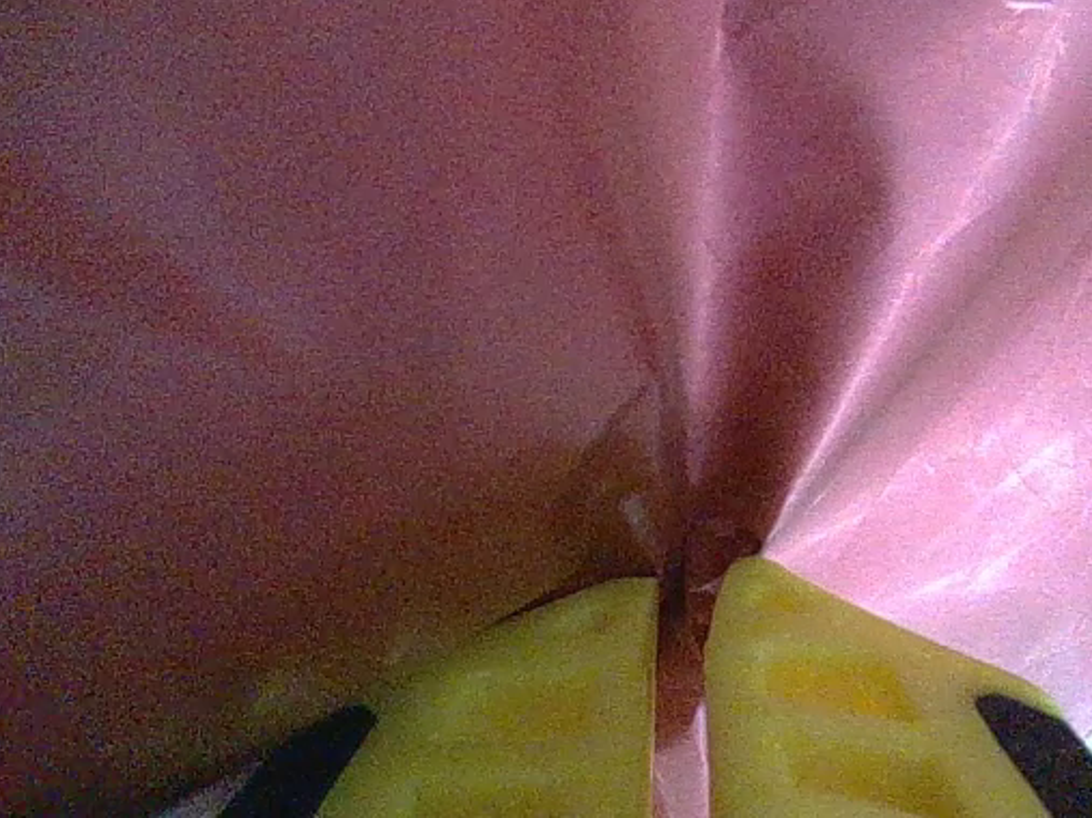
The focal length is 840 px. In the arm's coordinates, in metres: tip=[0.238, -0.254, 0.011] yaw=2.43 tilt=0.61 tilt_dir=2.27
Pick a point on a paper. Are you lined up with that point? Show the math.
Paper: at (388, 173)
Where the gripper would land if it went straight down: (669, 609)
Gap right in the image ~ -0.022 m
Gap up in the image ~ 0.058 m
Image right, in the arm's axes = (cos(yaw), sin(yaw)) = (cos(2.43), sin(2.43)) = (-0.757, 0.653)
Image up, in the arm's axes = (-sin(yaw), cos(yaw)) = (-0.653, -0.757)
Move = gap right * image right + gap up * image up = -0.022 * (-0.757, 0.653) + 0.058 * (-0.653, -0.757) = (-0.021, -0.058) m
Goal = tip + move = (0.238, -0.254) + (-0.021, -0.058) = (0.217, -0.312) m
Distance to move = sqrt((-0.021)**2 + (-0.058)**2) = 0.062 m
Lined up (within 0.02 m)? 0.062 >= 0.02, so no
